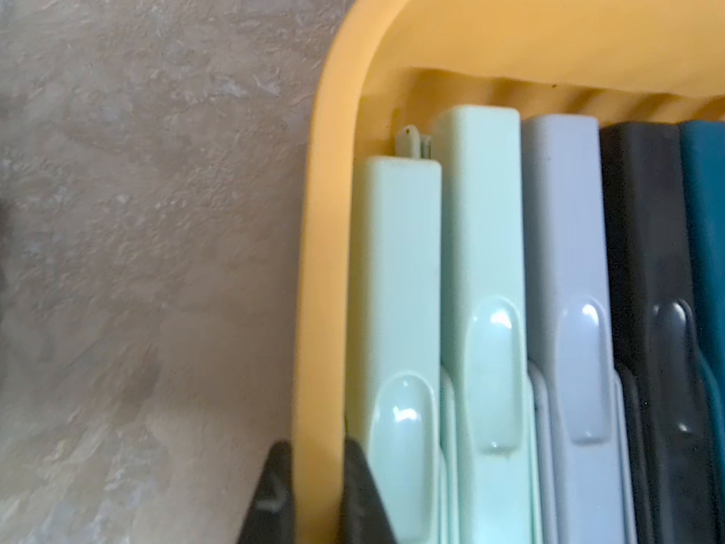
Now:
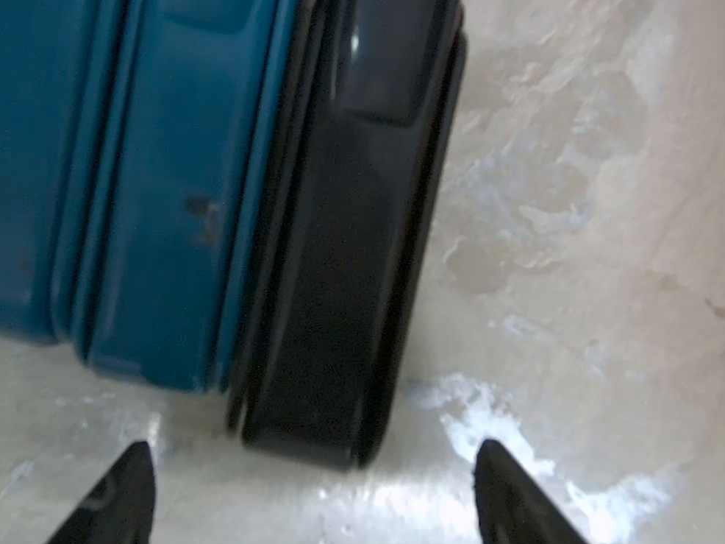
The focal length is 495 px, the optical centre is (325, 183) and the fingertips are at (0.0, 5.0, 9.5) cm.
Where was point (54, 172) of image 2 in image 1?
out of view
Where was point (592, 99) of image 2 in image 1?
[119, 457]
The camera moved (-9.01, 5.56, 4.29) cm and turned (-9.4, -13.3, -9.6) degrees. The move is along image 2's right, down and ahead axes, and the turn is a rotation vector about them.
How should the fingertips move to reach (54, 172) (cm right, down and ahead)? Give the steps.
Same point in image 1: out of view, so can't triangulate
Estimated depth ≈ 7.7 cm
Right of the camera = (x − centre x) × depth ÷ focal length = (54 − 325) × 7.7 ÷ 495 = -4.2 cm
Down from the camera = (y − centre y) × depth ÷ focal length = (172 − 183) × 7.7 ÷ 495 = -0.2 cm
Offset = (right, down, depth) − fingertips = (-4.2, -0.2, 7.7) − (0.0, 5.0, 9.5) = (-4.2, -5.2, -1.8) cm
If I closed now, would that point be between the fingertips? no
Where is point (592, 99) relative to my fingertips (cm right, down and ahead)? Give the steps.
Same point in image 1: (119, 457)
Lens distortion: small
Without the rotation = (119, 457) rotated by (9.4, 13.3, 9.6) degrees = (222, 321)
Disparity in x = 222 − 592 = -370 px
Pixels from centre = 222 − 325 = -103 px
Depth = (focal length × move right − pixels from centre × move ahead) ÷ disparity = (495 × (-9.01) − (-103) × 4.29) ÷ (-370) = (-4459.95 − (-441.87)) ÷ (-370) = -4018.08 ÷ (-370) = 10.9 cm
Right of the camera ≈ 5.9 cm
Down from the camera ≈ -1.7 cm
Offset = (right, down, depth) − fingertips = (5.9, -1.7, 10.9) − (0.0, 5.0, 9.5) = (5.9, -6.7, 1.4) cm
If I closed now, would that point be between the fingertips? no
